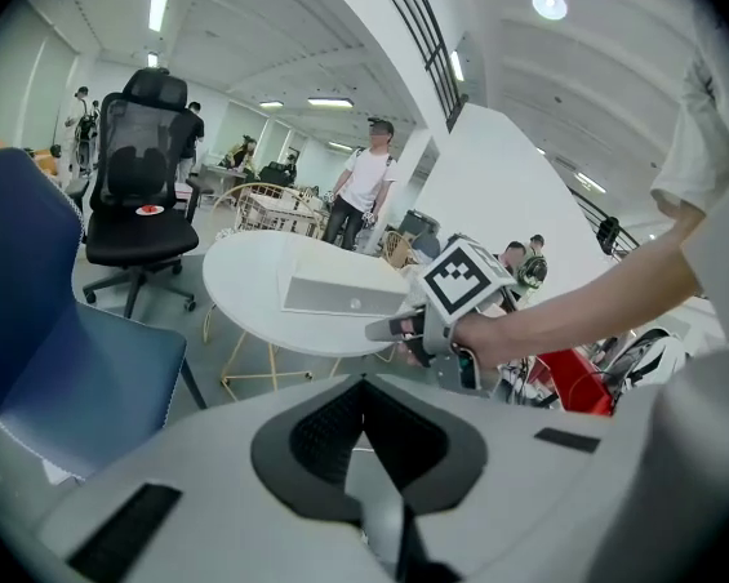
Using depth, how far is the surface at <528, 321> from the surface at <537, 228>? (Unit: meters) 3.84 m
Where along the depth axis is the surface at <334, 101>, counting from the camera? (Unit: meters) 2.49 m
Depth to the surface at <537, 228>, please. (Unit: meters) 2.58 m
